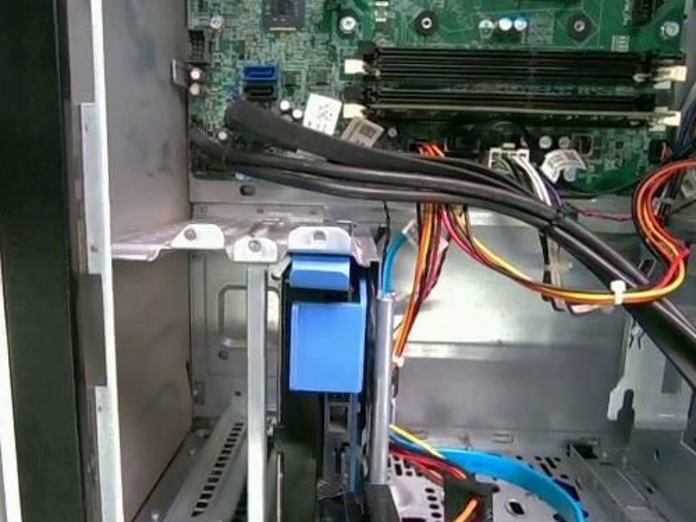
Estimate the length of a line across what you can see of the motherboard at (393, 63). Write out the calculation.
Physical size ≈ 23.7 cm
Edge pixels: (188, 63), (681, 63)
Size in the image = 681 − 188 = 493 px
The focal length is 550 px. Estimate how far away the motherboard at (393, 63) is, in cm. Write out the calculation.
Distance from the camera = focal length × physical size / size in the image = 550 × 23.7 / 493 = 26.4 cm
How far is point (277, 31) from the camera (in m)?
0.276
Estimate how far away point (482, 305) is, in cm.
31.1
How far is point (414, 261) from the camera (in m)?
0.310
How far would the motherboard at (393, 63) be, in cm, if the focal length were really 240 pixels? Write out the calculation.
Distance from the camera = focal length × physical size / size in the image = 240 × 23.7 / 493 = 11.5 cm
